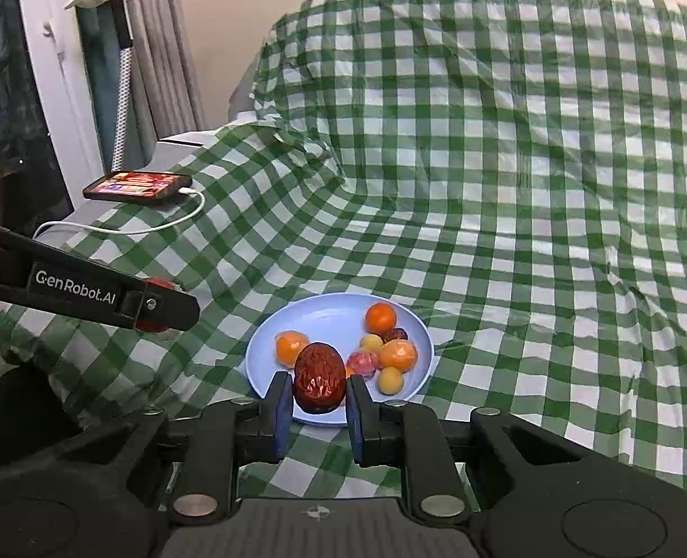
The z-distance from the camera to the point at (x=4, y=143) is 125 centimeters.
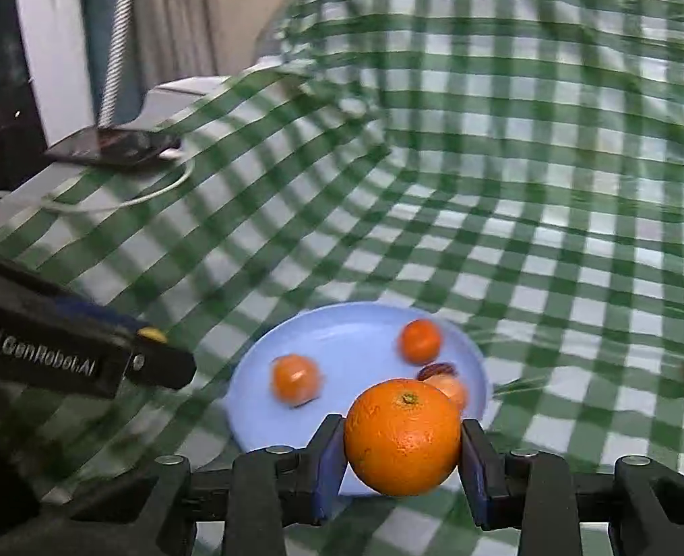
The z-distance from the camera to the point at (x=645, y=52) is 51 centimeters.
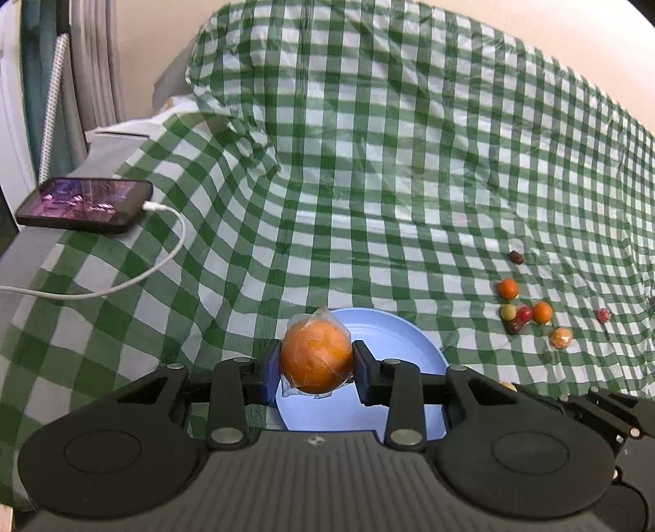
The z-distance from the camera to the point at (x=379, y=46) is 46 centimeters.
